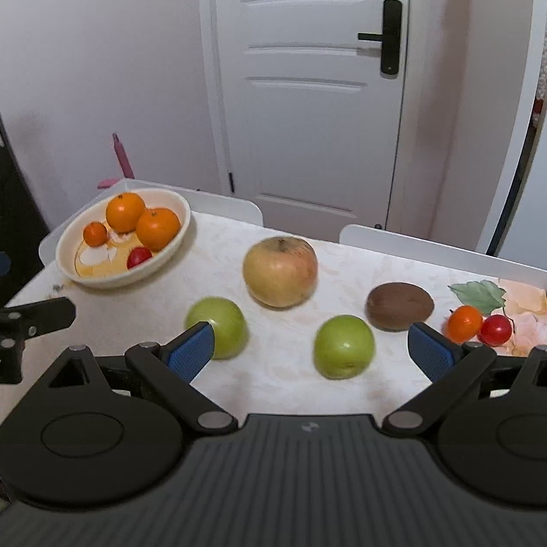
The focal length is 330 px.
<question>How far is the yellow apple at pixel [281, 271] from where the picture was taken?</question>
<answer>about 29.4 cm</answer>
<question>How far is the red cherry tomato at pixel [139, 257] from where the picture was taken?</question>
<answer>about 34.5 cm</answer>
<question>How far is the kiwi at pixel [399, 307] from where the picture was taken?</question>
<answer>about 28.8 cm</answer>
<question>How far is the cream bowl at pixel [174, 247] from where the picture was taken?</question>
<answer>about 36.2 cm</answer>
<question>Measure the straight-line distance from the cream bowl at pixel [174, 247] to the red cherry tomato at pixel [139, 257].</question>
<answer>about 4.5 cm</answer>
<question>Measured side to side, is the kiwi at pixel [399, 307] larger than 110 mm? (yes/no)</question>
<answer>no</answer>
